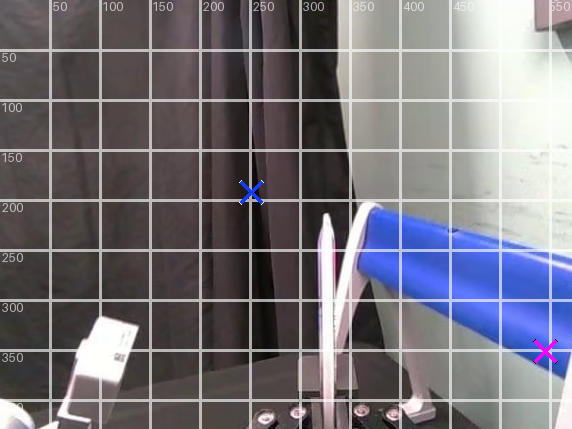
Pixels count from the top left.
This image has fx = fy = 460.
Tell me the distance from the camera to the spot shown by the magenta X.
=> 276 millimeters
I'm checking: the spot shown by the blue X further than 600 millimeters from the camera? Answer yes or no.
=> Yes
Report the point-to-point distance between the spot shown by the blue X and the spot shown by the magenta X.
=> 787 millimeters
